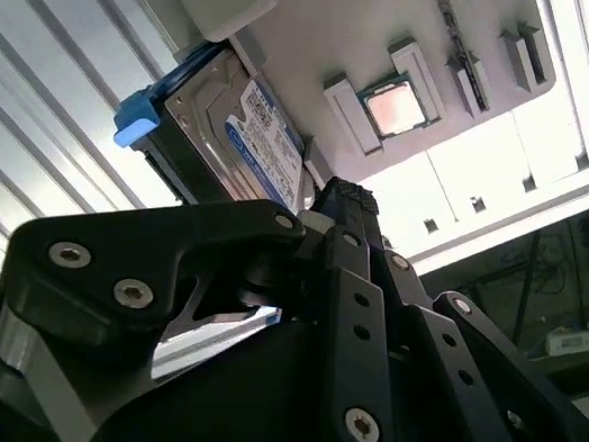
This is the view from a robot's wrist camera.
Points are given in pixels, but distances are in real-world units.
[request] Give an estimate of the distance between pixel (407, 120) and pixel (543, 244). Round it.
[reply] Straight line: 120 centimeters.
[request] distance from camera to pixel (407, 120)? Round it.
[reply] Pixel (407, 120) sits about 30 centimeters away.
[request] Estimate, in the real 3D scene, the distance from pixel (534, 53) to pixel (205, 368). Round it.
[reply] Looks like 27 centimeters.
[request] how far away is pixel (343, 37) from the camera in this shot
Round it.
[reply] Somewhere near 28 centimeters.
